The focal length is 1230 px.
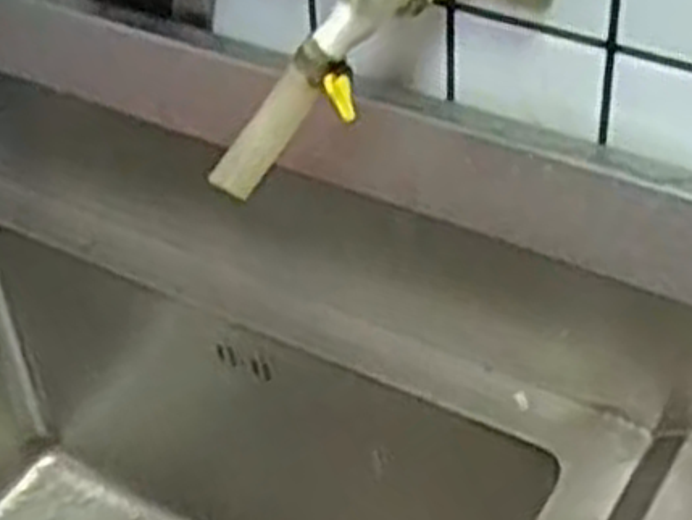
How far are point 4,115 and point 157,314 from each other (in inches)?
9.52

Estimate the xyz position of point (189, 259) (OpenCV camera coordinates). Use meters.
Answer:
(-0.116, -0.001, 0.906)

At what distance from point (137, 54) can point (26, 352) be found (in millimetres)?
358

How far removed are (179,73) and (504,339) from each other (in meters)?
0.286

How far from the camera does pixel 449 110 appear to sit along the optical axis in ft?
2.479

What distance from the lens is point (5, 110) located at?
91.7 centimetres

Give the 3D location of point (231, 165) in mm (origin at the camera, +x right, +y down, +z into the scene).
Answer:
(-59, -49, 632)

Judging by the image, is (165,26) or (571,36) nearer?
(571,36)

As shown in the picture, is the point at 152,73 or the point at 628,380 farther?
the point at 152,73

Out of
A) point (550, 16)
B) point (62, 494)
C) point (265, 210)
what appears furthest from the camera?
point (62, 494)

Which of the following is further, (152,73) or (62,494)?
(62,494)

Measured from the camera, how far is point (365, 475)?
1.084m

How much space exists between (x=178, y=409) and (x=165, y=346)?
65 millimetres

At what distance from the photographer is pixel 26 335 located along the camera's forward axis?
1.071 meters

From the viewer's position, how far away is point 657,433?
743mm

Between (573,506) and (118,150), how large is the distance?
16.16 inches

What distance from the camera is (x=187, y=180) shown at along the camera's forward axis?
0.868 m

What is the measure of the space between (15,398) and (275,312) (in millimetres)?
341

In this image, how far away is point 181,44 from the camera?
83.6 cm

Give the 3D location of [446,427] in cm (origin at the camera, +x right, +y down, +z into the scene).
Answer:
(8.5, 14.2, 105.0)

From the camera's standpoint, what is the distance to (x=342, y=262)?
835mm

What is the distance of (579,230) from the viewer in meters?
0.692

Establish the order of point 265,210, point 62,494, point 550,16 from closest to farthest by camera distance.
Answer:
point 550,16 → point 265,210 → point 62,494
